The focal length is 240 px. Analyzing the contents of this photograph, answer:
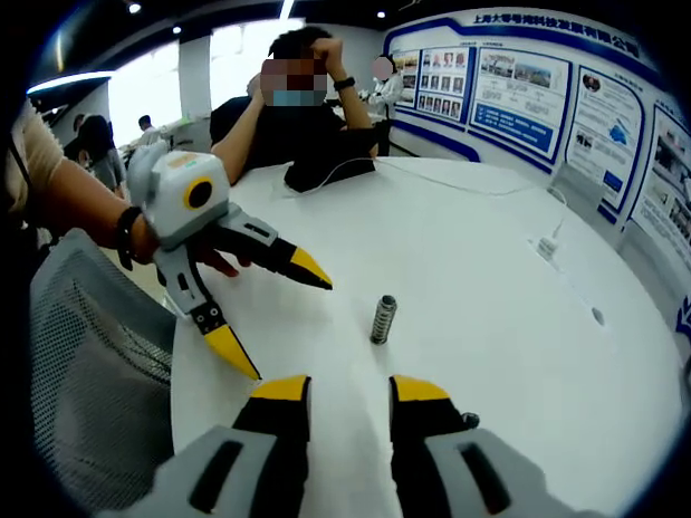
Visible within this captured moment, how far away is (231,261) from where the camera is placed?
292mm

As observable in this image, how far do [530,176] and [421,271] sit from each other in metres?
2.275

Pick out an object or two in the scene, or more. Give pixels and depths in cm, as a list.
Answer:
- white table (470, 271): 29.1 cm
- spring (381, 317): 18.5 cm

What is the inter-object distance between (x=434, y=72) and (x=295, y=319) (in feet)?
11.983

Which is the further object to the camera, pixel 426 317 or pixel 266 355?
pixel 426 317

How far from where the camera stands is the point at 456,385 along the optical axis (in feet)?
0.568

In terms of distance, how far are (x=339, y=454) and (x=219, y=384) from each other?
0.390 feet

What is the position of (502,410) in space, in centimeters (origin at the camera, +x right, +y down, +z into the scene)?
(14.4, 13.9, 14.6)

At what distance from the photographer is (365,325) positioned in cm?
22.6

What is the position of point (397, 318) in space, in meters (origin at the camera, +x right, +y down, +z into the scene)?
(0.054, 0.061, 0.233)

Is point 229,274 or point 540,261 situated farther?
point 540,261

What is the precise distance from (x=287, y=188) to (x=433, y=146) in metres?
3.189

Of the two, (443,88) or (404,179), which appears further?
(443,88)

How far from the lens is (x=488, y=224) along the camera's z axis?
39.8cm

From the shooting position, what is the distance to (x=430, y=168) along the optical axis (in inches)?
24.92

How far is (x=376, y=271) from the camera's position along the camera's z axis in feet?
0.939

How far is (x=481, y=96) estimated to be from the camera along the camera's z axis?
71.89 inches

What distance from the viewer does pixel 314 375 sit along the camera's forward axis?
0.183 meters
